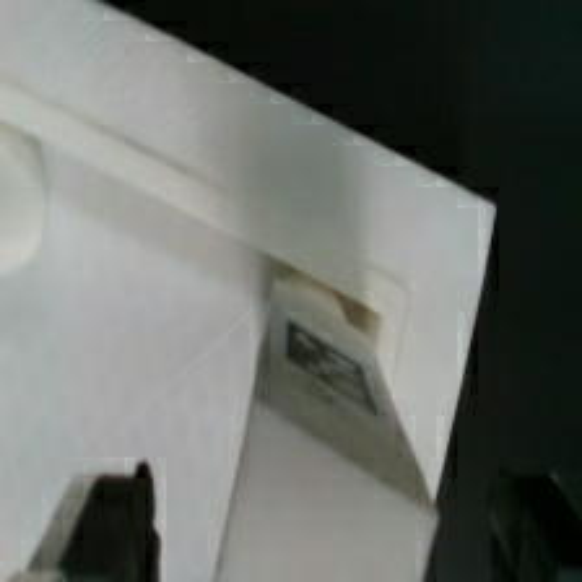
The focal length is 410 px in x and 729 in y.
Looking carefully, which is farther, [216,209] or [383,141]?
[383,141]

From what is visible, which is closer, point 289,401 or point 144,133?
point 289,401

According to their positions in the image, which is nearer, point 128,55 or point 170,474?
point 128,55

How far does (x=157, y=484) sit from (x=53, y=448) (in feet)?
0.132

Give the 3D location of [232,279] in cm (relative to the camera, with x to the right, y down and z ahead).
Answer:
(-2.3, -0.2, 15.0)

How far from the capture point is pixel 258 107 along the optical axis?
0.119m

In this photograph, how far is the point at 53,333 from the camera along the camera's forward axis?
0.502 ft

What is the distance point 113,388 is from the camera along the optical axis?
0.509ft

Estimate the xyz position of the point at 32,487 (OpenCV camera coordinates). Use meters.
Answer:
(-0.102, 0.044, 0.160)

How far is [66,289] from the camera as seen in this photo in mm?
151

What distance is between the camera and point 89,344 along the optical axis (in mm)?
153

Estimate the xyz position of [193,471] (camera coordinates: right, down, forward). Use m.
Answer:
(-0.039, 0.040, 0.158)

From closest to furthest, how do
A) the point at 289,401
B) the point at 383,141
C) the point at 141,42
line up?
1. the point at 289,401
2. the point at 141,42
3. the point at 383,141

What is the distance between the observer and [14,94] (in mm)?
122

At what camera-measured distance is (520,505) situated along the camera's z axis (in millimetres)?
77

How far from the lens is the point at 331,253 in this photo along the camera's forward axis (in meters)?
0.123

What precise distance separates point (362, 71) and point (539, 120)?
2.49 inches

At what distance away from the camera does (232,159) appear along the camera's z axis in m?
0.121

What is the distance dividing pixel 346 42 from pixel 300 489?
10.4 cm

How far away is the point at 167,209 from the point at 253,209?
0.042m

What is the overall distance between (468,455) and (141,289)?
0.129m

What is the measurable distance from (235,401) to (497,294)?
100 millimetres

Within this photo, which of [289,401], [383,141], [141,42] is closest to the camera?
[289,401]
